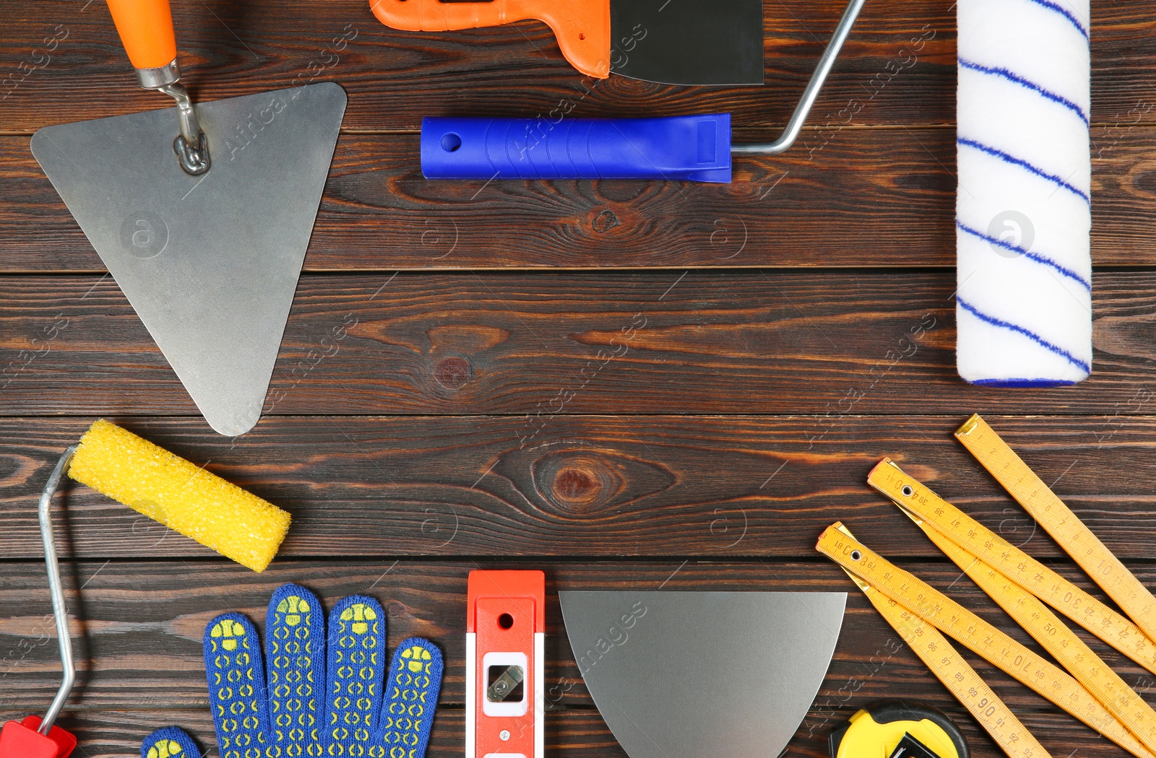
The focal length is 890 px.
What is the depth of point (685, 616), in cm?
43.3
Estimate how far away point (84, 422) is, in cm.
44.0
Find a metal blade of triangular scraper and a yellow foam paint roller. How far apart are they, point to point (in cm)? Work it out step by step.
Metal blade of triangular scraper: pixel (206, 228), depth ≈ 43.6 cm
Yellow foam paint roller: pixel (179, 494), depth ≈ 41.4 cm
Gap in the image plane ≈ 12.9 cm
Depth gap = 43.6 - 41.4 = 2.2 cm
Distance = √(gap in the image plane² + depth gap²) = √(12.9² + 2.2²) = 13.1 cm
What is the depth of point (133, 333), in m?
0.439
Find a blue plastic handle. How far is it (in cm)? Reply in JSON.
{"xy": [577, 148], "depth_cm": 41.7}
